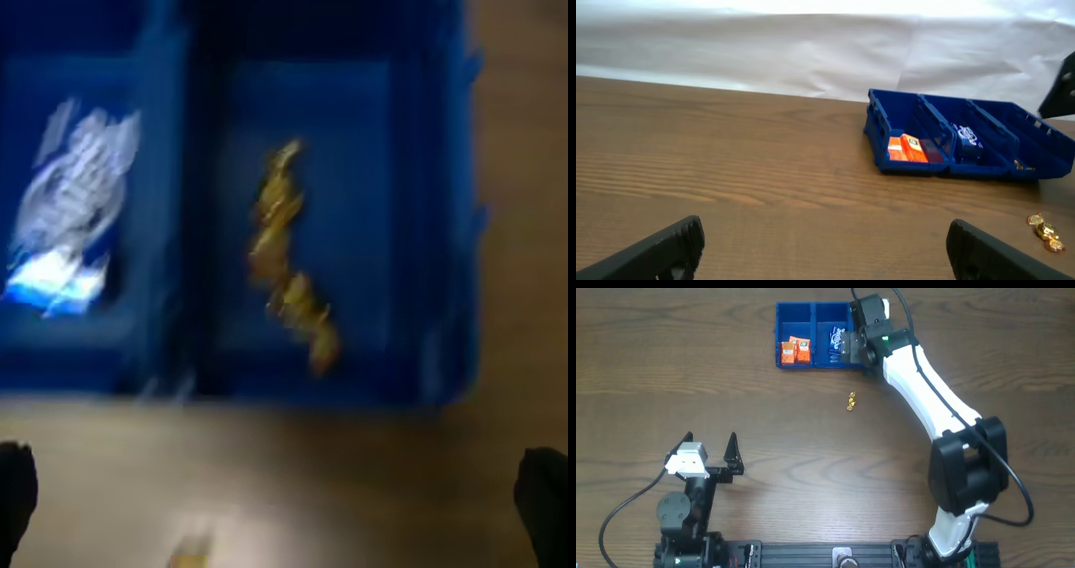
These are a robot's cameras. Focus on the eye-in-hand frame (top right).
The axial distance from the jaws to the tray at pixel (1001, 144) is 294 mm.
To line up with the tray at pixel (1001, 144), the gripper must shift right.
